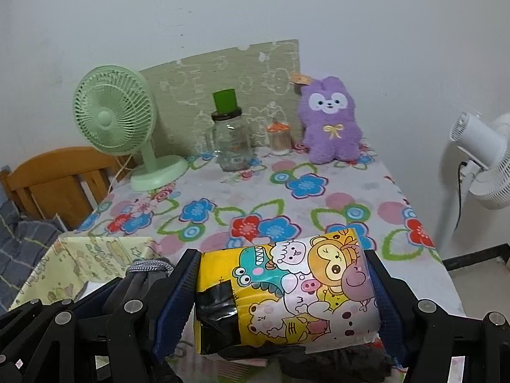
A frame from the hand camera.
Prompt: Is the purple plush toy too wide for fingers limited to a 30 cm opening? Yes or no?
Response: no

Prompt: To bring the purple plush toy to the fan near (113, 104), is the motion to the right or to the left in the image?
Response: left

